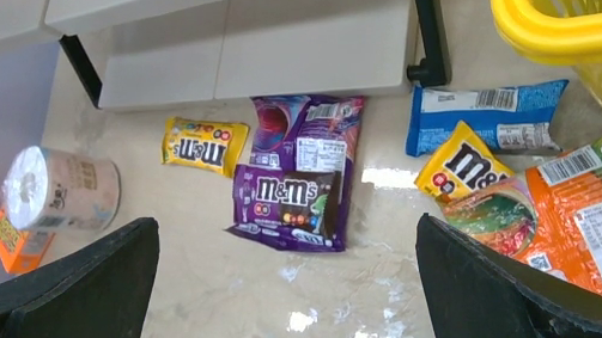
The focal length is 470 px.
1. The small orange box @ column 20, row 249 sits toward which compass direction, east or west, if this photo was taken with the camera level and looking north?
west
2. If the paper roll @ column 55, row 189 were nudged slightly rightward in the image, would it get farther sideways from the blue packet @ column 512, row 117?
no
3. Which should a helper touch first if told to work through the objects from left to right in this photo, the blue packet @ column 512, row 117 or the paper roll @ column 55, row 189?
the paper roll
